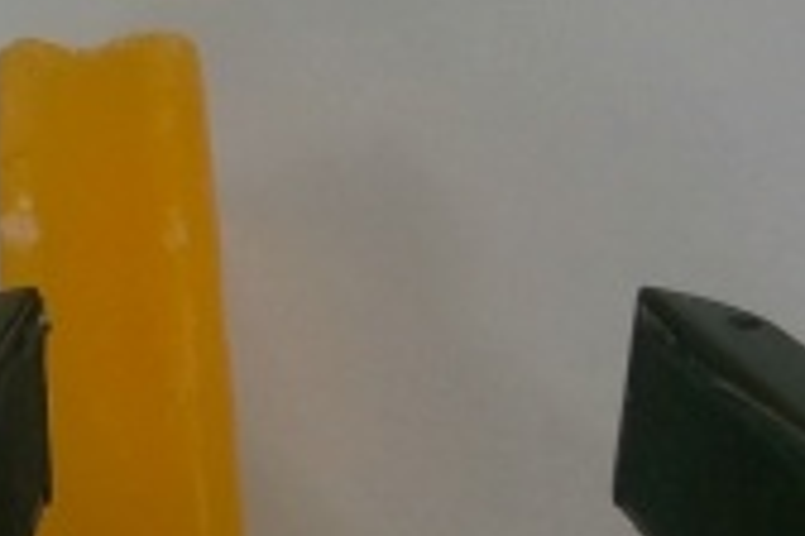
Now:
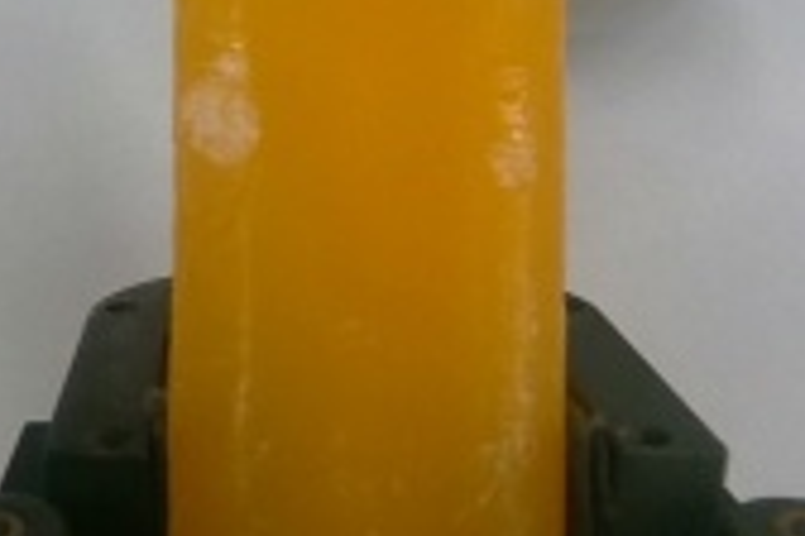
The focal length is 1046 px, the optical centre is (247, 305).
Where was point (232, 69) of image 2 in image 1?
moved
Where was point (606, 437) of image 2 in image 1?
on the gripper
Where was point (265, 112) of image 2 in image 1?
moved
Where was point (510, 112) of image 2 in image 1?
moved
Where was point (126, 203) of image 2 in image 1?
out of view
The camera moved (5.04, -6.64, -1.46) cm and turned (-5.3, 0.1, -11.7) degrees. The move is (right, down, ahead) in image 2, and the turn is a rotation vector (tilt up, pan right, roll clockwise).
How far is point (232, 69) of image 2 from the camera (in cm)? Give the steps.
In image 1: it moved, so can't triangulate
Estimated depth ≈ 8.0 cm
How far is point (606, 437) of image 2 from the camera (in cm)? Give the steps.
In image 1: it moves with the camera, so can't triangulate
Estimated depth ≈ 7.7 cm
